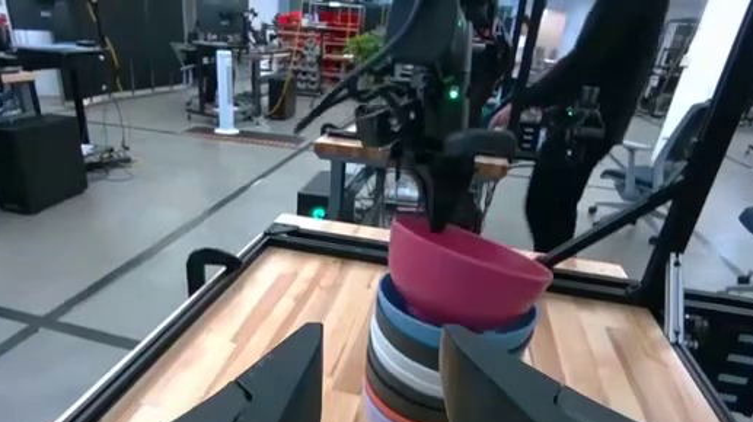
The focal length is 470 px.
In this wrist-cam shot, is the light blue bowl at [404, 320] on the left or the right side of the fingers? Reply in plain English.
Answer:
The light blue bowl at [404, 320] is positioned to the gripper's right.
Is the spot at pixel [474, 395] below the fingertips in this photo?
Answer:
Yes.
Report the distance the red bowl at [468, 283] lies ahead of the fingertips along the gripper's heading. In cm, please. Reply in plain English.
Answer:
To be level with the red bowl at [468, 283], the gripper must still advance 25.0 cm.
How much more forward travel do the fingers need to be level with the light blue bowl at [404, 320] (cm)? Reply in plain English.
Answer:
For the fingertips to be even with the light blue bowl at [404, 320], the arm must advance 26.8 cm.
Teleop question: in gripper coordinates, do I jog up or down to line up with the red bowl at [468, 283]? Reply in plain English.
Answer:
In the tool frame, the vertical direction toward the red bowl at [468, 283] is down.
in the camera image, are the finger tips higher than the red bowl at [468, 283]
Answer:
No.
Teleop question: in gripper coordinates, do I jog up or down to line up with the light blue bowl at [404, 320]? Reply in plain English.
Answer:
For pointing at the light blue bowl at [404, 320], the required vertical shift in the tool frame is down.
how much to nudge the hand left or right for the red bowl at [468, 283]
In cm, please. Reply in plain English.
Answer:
The left-right offset of the red bowl at [468, 283] with respect to the end effector is 8.5 cm right.
